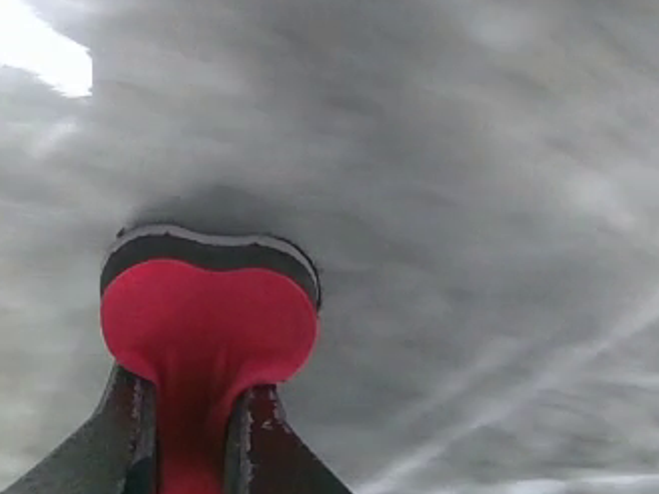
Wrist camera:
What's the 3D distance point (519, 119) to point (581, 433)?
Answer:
7.7 centimetres
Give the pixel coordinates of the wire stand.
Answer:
I don't see a wire stand.
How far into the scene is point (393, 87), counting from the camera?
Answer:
13.6 centimetres
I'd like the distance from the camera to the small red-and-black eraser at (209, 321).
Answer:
12.1 centimetres
